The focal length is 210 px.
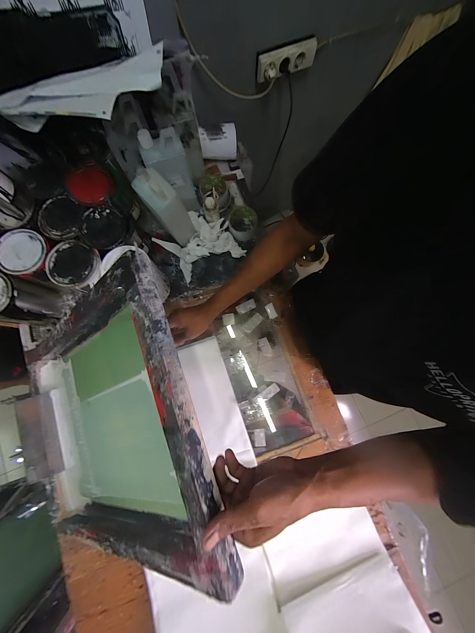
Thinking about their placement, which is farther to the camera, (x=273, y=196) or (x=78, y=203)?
(x=273, y=196)

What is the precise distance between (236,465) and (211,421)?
269 mm

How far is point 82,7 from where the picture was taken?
1.199ft

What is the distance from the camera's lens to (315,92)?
768 mm

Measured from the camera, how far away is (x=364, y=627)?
392 mm

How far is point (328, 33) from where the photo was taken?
0.634 meters

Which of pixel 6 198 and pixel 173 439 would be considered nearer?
pixel 173 439

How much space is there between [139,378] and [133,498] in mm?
212

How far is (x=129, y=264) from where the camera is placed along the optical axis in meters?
0.277

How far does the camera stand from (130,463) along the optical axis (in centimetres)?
35.4

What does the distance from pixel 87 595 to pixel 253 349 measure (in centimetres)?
66.9

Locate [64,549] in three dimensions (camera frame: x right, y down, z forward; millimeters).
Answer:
(-403, 540, 487)

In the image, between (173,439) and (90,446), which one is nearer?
(173,439)

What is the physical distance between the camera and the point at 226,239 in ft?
1.964

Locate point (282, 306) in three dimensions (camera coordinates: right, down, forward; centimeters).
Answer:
(12.9, -2.7, 59.6)

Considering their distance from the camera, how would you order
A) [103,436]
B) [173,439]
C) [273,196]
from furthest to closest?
1. [273,196]
2. [103,436]
3. [173,439]

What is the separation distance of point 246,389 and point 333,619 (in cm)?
45.0

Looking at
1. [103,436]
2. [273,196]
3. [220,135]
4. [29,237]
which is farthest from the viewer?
[273,196]

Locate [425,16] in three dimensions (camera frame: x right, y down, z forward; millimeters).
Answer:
(583, -929, 650)

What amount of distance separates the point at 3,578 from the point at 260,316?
4.701 ft

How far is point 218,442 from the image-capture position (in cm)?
53.1

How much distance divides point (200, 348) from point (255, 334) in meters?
0.157

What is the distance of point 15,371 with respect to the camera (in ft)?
2.318
